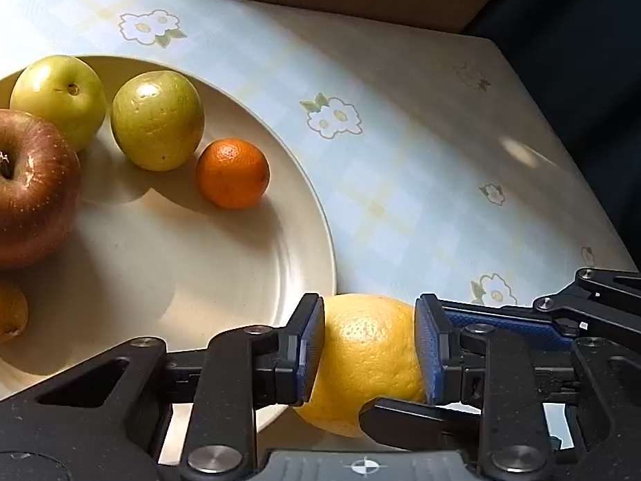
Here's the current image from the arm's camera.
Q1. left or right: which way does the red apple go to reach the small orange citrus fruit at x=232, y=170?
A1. Right

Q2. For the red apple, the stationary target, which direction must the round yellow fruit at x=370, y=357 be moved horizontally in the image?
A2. Left

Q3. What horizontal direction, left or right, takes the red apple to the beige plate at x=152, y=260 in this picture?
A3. Right

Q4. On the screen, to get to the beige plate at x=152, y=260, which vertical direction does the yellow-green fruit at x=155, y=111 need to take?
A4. Down

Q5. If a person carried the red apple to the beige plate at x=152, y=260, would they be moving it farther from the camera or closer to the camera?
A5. Farther

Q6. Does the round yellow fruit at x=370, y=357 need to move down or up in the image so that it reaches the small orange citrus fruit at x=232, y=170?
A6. Up

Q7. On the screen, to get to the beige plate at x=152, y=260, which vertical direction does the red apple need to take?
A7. Down

